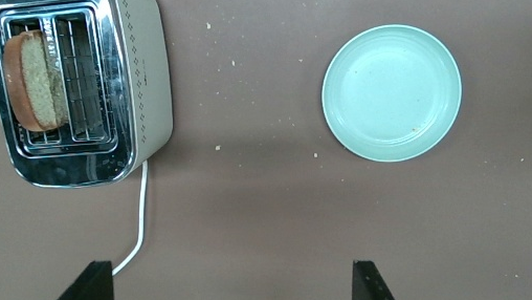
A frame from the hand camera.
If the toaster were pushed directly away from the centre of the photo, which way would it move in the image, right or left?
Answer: left
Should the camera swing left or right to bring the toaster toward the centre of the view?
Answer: left
